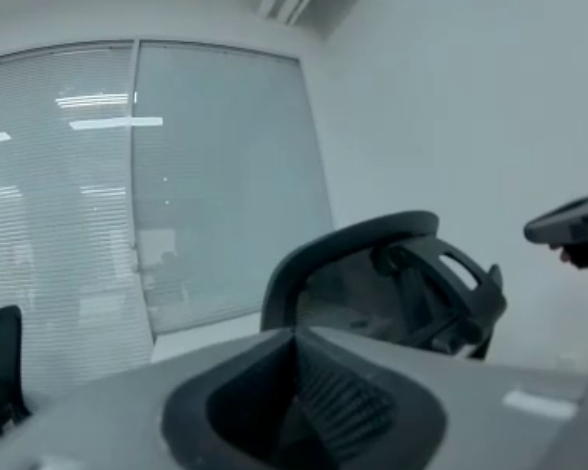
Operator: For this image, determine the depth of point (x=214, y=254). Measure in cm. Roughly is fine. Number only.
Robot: 108
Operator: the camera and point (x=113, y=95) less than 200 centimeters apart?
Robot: Yes
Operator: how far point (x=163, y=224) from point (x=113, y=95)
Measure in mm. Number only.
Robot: 736
